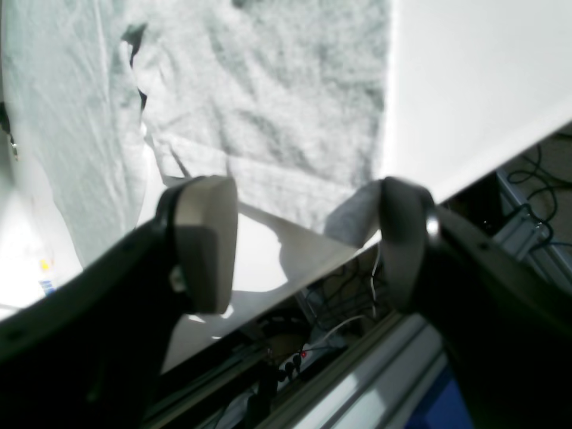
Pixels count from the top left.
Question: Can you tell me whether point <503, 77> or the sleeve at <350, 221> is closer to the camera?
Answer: Point <503, 77>

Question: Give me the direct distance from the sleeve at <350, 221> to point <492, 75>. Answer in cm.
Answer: About 7.0 centimetres

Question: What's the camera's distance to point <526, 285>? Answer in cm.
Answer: About 5.9 centimetres

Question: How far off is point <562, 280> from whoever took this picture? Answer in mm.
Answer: About 669 millimetres

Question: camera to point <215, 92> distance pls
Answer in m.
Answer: About 0.180 metres

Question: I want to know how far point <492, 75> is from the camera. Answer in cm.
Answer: About 9.2 centimetres

